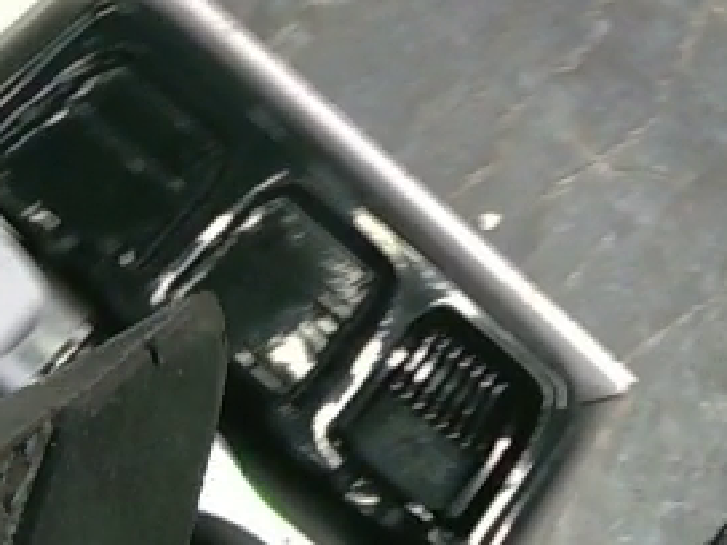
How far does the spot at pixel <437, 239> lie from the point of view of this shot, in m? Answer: About 0.320m from the camera.
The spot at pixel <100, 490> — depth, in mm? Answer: About 110mm.
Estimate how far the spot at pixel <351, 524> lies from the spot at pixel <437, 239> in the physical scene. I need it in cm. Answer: 8.7cm or so.
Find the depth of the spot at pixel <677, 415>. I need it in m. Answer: Close to 0.403m.
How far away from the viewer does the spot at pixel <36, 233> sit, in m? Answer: It's about 0.305m away.
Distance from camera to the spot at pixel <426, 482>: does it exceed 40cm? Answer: no
